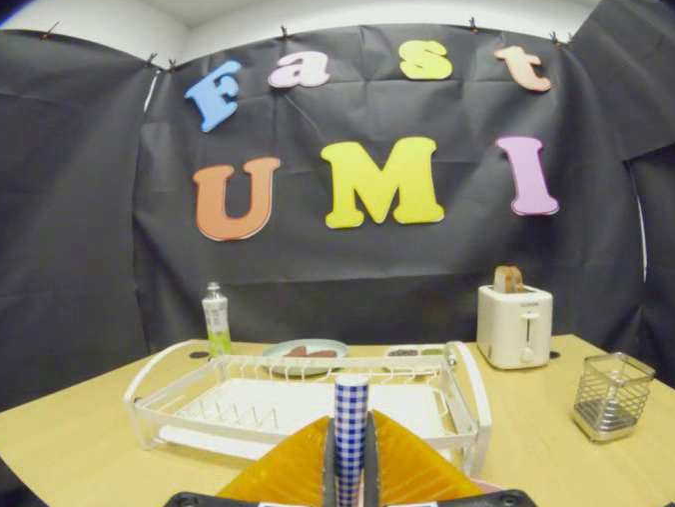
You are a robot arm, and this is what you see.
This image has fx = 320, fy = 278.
Tell me the distance from the viewpoint to the spoon near x=350, y=398.
4 in
delta depth the pale round plate near x=304, y=349 vs the white toaster near x=513, y=324?
9 in
Of the small bottle near x=218, y=319 and the surface at x=574, y=395, which sits deeper in the scene?
The small bottle near x=218, y=319
The surface at x=540, y=79 — depth?
32 in
I'd like to know the distance between the small bottle near x=218, y=319 and the spoon near x=350, y=398.
25 in
For this image, is the camera closer to the surface at x=543, y=382 or not, when compared with the surface at x=320, y=275?
Yep
